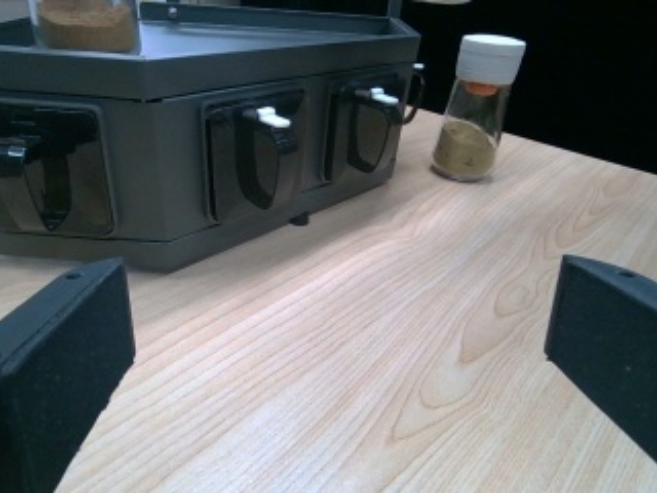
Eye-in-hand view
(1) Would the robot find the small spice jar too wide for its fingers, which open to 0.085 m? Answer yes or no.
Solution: No
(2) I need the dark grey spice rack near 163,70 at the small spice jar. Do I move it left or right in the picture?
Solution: Right
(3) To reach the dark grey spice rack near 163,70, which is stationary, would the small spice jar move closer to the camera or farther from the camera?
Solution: Closer
